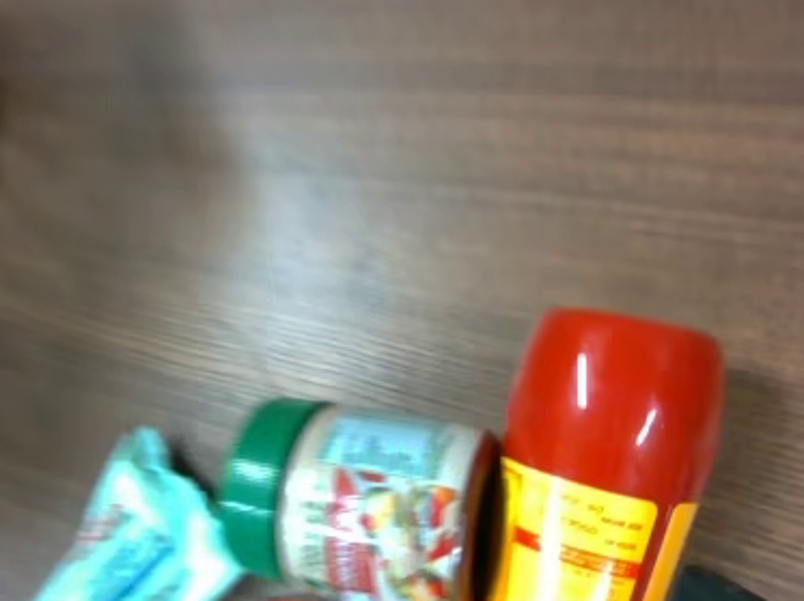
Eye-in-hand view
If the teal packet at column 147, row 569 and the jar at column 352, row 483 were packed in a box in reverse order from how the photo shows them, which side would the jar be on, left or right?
Left.
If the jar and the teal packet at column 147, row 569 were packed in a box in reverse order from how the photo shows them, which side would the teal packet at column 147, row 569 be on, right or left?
Right.
